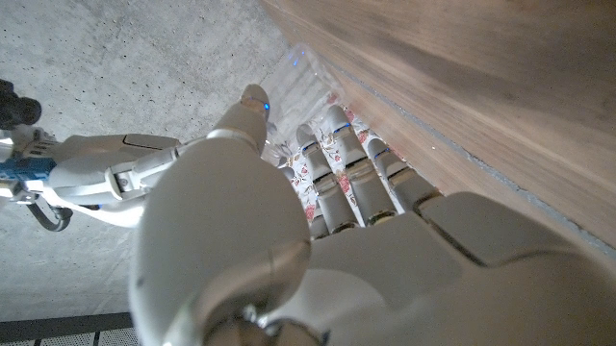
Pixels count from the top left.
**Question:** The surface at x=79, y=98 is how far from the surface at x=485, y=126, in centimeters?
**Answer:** roughly 84.9cm

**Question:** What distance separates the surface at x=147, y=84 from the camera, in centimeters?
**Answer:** Maybe 61.1cm.

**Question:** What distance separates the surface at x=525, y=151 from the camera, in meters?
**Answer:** 0.145m or so.

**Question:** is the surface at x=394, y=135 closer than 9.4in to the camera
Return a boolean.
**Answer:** False

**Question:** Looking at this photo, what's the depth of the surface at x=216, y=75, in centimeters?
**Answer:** Somewhere near 67.0cm.

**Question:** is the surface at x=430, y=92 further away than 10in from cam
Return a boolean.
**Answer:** False

